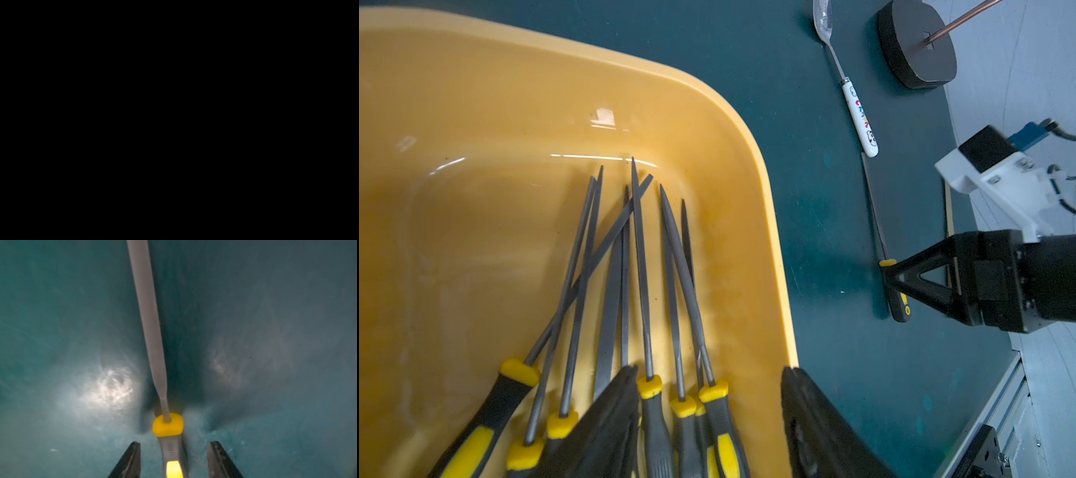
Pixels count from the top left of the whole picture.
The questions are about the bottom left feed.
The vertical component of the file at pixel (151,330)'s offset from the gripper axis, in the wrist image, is 2.6 inches up.
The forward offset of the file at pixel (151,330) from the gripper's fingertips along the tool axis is 0.5 inches.
